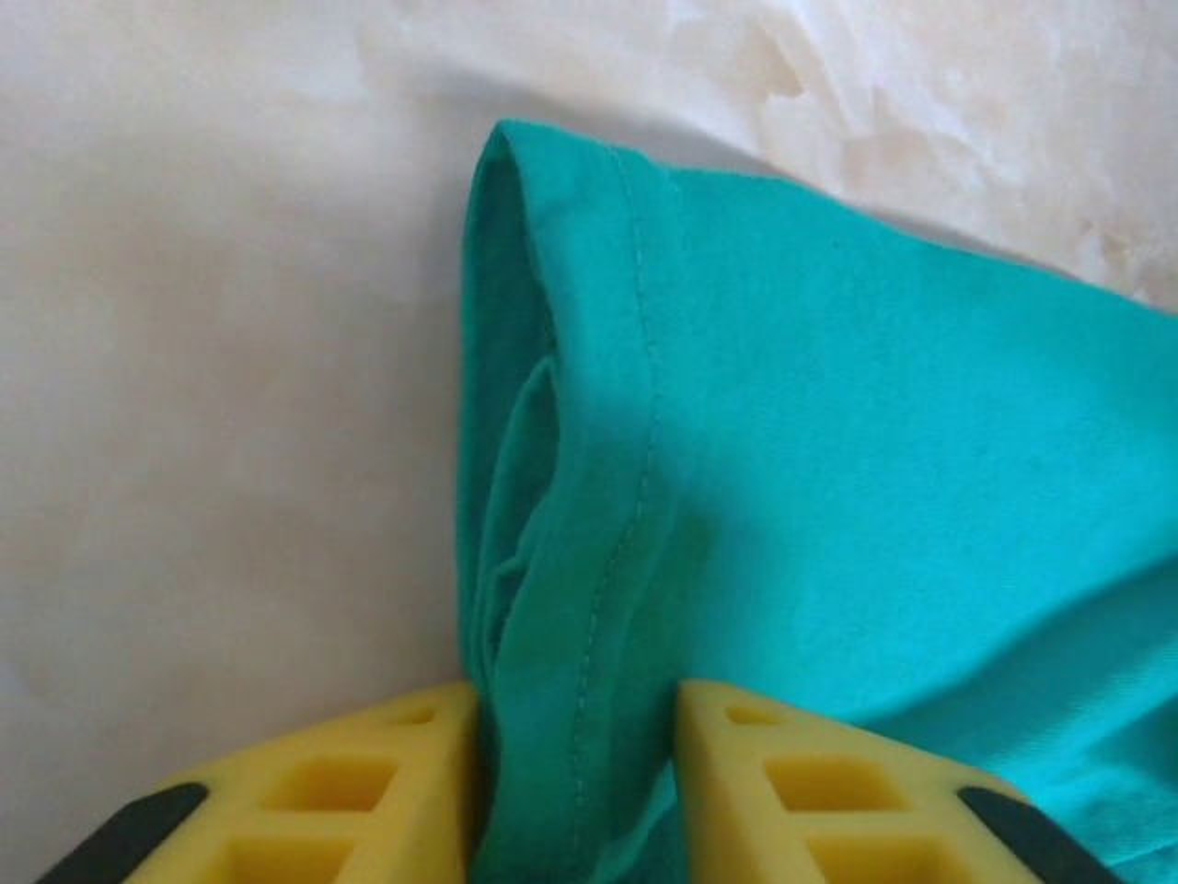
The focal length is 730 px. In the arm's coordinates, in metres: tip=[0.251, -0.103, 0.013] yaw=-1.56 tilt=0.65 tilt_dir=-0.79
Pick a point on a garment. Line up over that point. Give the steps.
Garment: at (807, 455)
Going straight down, the gripper lands at: (582, 712)
Gap right in the image ≈ 0.030 m
Gap up in the image ≈ 0.034 m
Image right, in the arm's axes = (cos(yaw), sin(yaw)) = (cos(-1.56), sin(-1.56)) = (0.011, -1.000)
Image up, in the arm's axes = (-sin(yaw), cos(yaw)) = (1.000, 0.011)
Move = gap right × image right + gap up × image up = 0.030 × (0.011, -1.000) + 0.034 × (1.000, 0.011) = (0.034, -0.030) m
Goal = tip + move = (0.251, -0.103) + (0.034, -0.030) = (0.285, -0.133) m
Length of the move = √(0.034² + (-0.030)²) = 0.045 m
Lined up to begin with (within 0.02 m)? 0.045 ≥ 0.02, so no
